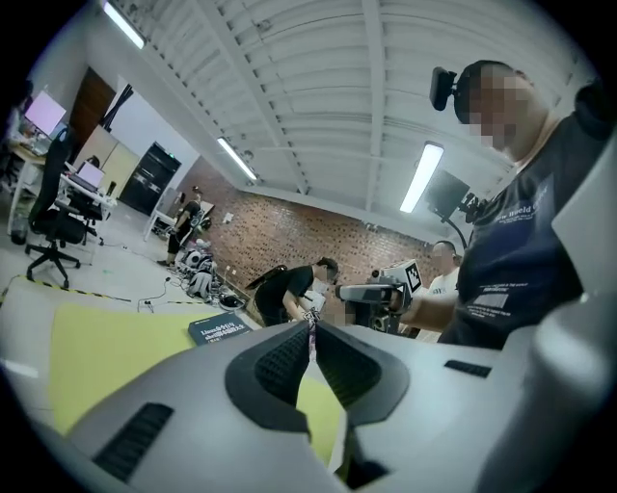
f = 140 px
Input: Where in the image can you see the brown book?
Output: I don't see any brown book in this image.
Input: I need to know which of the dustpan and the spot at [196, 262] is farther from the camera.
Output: I don't see any dustpan in this image.
